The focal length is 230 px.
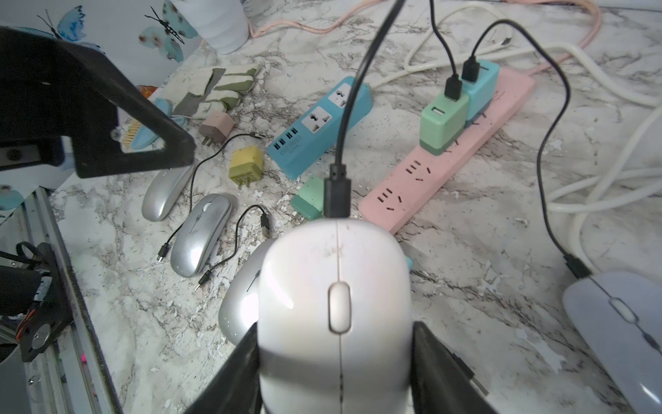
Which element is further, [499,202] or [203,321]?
[203,321]

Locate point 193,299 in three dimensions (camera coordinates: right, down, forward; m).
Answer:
(-0.175, 0.111, 0.291)

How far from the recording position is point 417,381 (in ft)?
0.247

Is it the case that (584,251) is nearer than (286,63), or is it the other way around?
(584,251)

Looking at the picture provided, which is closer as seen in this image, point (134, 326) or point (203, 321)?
point (203, 321)

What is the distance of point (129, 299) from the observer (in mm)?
322

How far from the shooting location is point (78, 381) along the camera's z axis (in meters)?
0.288

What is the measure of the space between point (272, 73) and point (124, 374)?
0.477m

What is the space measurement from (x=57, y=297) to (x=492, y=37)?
2.381ft

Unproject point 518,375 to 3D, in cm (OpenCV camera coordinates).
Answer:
(14.3, 12.2, 17.9)

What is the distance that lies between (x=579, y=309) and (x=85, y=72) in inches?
13.18

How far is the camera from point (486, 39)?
12.76 inches

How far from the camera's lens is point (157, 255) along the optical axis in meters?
0.341

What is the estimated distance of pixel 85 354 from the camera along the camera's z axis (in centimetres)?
30.1

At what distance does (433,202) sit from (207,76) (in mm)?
519

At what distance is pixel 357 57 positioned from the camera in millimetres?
393

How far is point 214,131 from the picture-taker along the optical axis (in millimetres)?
386

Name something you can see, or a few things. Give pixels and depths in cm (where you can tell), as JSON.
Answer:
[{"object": "blue power strip", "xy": [319, 125], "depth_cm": 30.9}, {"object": "black cable", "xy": [351, 101]}, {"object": "blue charger", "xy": [482, 86], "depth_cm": 21.1}, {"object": "white mouse", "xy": [337, 304], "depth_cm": 7.0}, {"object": "pink power strip", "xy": [448, 168], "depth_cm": 23.4}, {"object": "green charger", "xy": [443, 122], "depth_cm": 20.8}]
